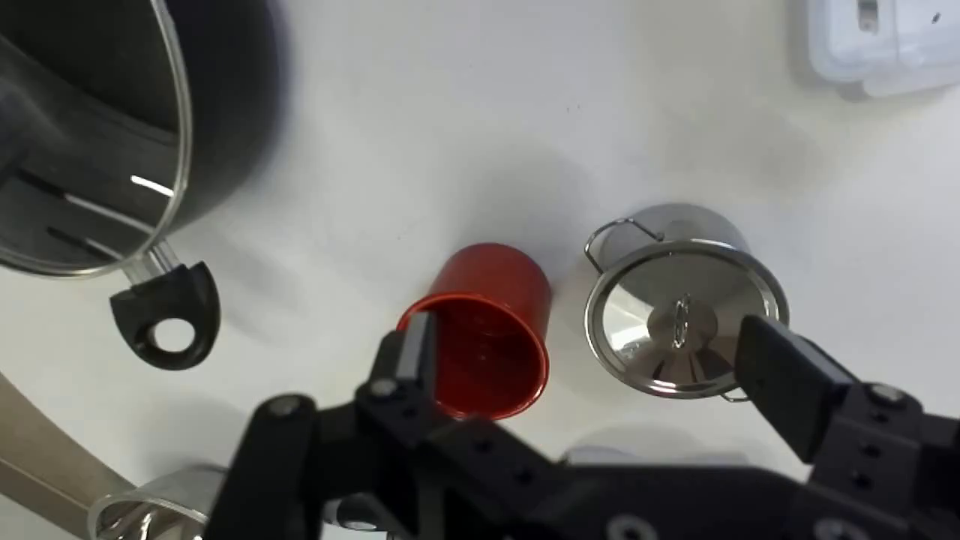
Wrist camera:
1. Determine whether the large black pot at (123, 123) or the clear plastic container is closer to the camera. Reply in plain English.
The clear plastic container is closer.
